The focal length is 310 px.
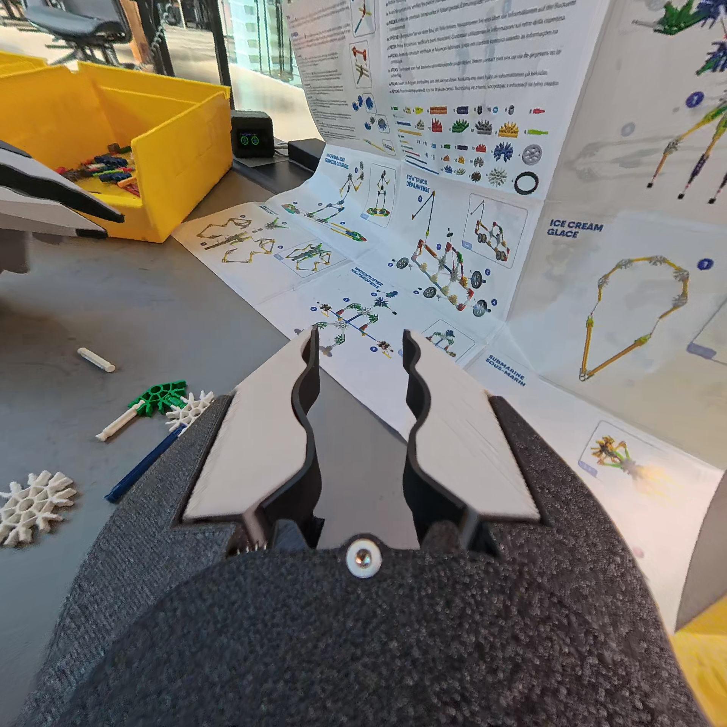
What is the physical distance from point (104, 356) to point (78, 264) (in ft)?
0.468

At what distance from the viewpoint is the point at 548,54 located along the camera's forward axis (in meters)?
0.196

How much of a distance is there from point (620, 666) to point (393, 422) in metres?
0.195

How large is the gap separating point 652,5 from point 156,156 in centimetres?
38.9

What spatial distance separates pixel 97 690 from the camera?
3.9cm

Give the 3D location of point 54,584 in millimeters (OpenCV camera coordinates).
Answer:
(-154, 110, 152)

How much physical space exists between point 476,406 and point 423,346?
37mm

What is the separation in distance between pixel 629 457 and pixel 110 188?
64.4 cm

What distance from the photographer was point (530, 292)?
0.910 feet

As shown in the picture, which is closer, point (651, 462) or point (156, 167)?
point (651, 462)

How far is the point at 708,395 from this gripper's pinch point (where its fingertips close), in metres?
0.246

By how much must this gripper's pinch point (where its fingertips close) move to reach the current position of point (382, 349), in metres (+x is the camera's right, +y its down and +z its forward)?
(0.018, 0.001, 0.134)

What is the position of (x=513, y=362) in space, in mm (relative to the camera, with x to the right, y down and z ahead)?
(146, -1, 296)

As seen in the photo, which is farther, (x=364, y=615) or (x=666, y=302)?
(x=666, y=302)

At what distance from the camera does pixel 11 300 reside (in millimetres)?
267

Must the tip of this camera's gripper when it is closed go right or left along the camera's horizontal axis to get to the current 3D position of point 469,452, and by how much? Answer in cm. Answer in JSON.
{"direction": "right", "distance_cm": 2.6}

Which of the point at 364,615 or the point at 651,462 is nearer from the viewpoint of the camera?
the point at 364,615

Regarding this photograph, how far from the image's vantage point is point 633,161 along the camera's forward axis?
0.196 metres

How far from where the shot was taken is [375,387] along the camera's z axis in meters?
0.257

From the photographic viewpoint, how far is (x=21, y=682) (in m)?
0.130

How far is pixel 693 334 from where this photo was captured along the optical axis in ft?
0.676

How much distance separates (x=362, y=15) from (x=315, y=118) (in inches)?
7.00

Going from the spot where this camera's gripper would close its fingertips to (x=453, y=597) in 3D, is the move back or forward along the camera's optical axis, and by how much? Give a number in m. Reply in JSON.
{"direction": "back", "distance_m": 0.105}

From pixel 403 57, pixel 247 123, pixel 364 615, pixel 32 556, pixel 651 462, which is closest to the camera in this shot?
pixel 364 615

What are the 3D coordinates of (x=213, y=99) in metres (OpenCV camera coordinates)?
(-0.199, -0.352, 0.405)

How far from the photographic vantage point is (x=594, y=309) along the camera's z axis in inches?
9.65

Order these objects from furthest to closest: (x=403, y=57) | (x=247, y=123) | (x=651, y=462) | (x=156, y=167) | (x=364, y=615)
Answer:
1. (x=247, y=123)
2. (x=156, y=167)
3. (x=403, y=57)
4. (x=651, y=462)
5. (x=364, y=615)
